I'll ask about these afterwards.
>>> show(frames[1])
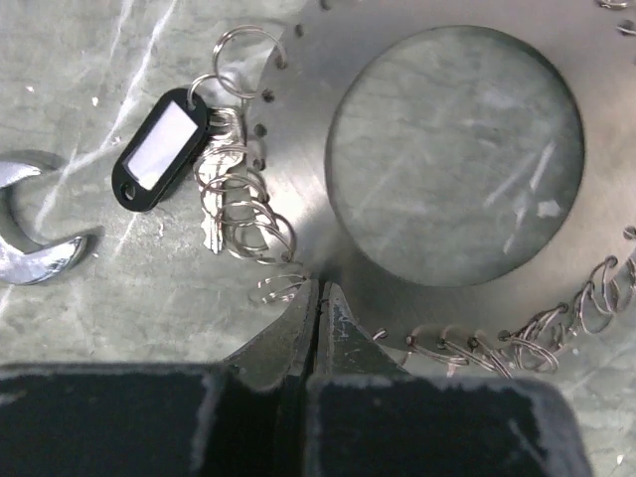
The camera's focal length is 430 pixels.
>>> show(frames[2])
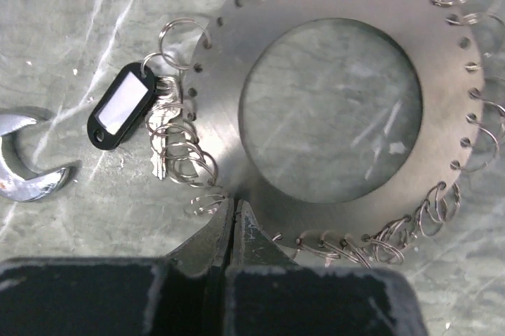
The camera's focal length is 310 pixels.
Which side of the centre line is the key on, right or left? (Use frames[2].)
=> left
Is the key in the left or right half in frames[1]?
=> left
